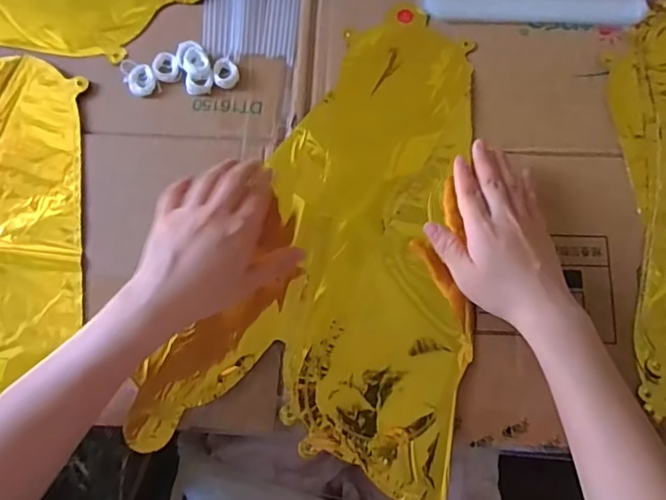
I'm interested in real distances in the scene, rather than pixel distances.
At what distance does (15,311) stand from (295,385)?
0.242 metres

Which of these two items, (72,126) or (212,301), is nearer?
(212,301)

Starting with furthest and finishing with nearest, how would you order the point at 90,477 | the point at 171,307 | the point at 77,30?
the point at 90,477 → the point at 77,30 → the point at 171,307

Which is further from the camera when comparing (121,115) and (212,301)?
(121,115)

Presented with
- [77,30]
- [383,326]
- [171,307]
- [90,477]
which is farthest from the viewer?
[90,477]

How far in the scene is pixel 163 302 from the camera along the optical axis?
359 mm

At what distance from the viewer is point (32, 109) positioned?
494 millimetres

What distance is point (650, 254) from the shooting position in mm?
438

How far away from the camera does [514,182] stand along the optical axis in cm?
43.3

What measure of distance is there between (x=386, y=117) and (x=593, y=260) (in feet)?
0.712

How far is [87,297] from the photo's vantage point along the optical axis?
0.448 metres

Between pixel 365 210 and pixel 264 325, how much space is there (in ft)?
0.425

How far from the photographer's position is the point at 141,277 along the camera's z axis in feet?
1.209

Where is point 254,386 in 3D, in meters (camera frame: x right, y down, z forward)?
(-0.064, 0.112, 0.432)

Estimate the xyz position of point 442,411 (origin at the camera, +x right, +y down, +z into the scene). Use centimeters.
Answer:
(8.7, 12.8, 41.4)

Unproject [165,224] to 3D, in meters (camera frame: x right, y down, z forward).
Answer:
(-0.122, -0.019, 0.391)

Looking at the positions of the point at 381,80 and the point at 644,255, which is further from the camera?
the point at 381,80

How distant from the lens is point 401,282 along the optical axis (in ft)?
1.442

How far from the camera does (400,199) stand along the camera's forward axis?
45.5 cm

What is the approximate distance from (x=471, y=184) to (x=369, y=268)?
107 mm

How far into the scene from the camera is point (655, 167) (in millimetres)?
457

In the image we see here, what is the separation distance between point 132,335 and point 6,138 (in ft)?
0.862

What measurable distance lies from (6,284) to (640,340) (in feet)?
1.732
